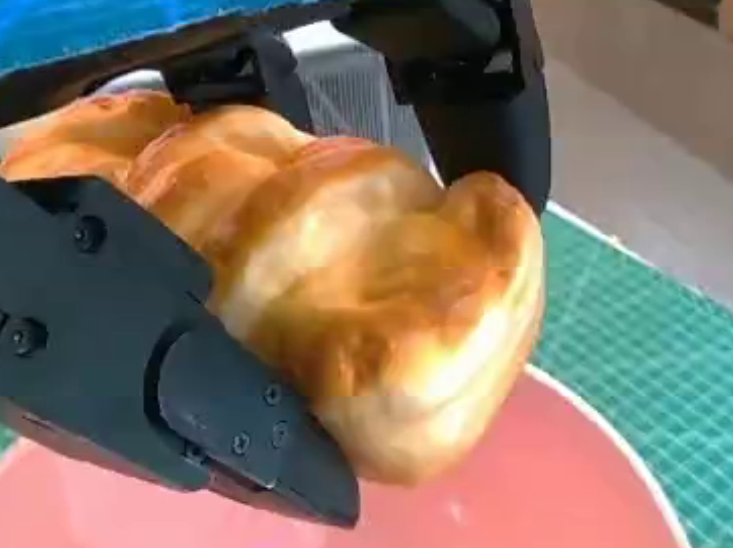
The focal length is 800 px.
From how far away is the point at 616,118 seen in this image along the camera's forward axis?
208.9 cm

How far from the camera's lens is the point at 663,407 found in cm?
35.7

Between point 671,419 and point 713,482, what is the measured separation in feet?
0.116

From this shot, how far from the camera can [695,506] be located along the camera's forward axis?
1.029 feet

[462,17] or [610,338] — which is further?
[610,338]

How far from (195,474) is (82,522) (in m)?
0.174

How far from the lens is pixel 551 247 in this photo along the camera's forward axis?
467mm

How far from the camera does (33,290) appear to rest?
0.251 feet

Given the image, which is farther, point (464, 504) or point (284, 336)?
point (464, 504)

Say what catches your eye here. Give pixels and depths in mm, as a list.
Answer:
- bread [322, 263]: 122 mm

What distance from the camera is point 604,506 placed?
0.226 meters

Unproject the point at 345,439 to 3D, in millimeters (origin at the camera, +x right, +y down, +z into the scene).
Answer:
(-3, 24, 120)

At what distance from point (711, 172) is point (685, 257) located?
14.50 inches

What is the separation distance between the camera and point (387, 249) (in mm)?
126

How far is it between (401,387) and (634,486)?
0.125 m

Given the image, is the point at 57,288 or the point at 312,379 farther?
the point at 312,379

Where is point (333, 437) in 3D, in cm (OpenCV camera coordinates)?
(-0.5, 2.4, 12.2)

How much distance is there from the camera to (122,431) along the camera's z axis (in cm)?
8.6
